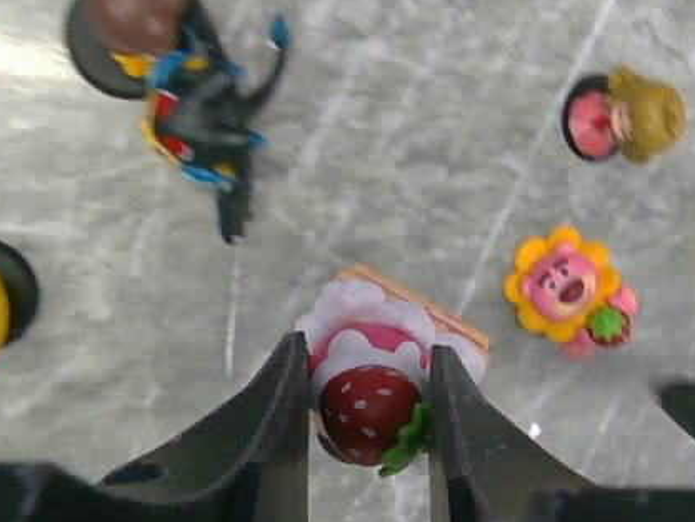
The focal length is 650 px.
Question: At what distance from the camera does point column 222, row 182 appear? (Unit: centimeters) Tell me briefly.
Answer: Its depth is about 24.4 centimetres.

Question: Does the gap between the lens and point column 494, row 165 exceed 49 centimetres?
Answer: No

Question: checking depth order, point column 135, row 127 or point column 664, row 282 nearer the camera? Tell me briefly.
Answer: Closer: point column 135, row 127

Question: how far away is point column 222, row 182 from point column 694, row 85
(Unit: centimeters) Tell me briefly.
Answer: About 28.3 centimetres, straight-line.

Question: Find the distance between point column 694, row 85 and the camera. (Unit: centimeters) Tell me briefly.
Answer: It's about 36.3 centimetres away.

